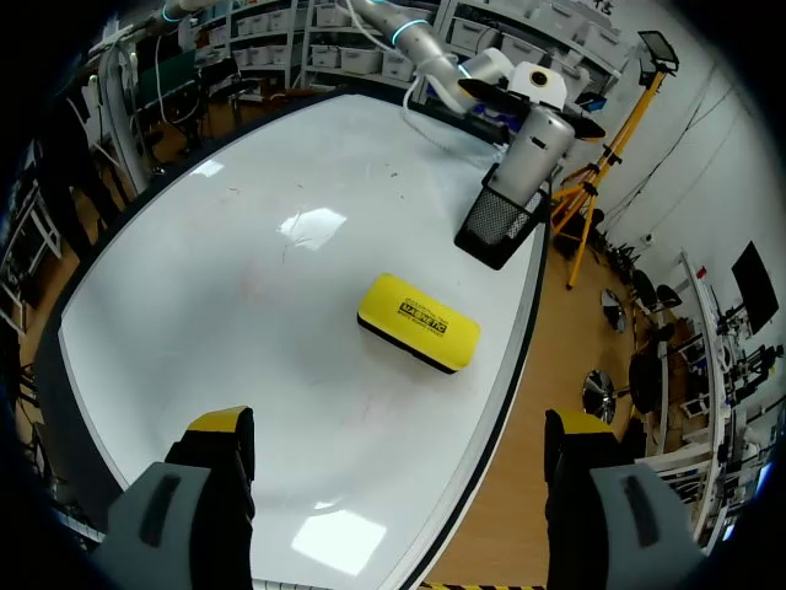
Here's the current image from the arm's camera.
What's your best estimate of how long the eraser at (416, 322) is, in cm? 10.9
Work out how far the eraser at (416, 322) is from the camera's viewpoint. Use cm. 22.5
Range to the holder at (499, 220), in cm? 26.2
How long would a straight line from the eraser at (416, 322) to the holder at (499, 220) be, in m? 0.148
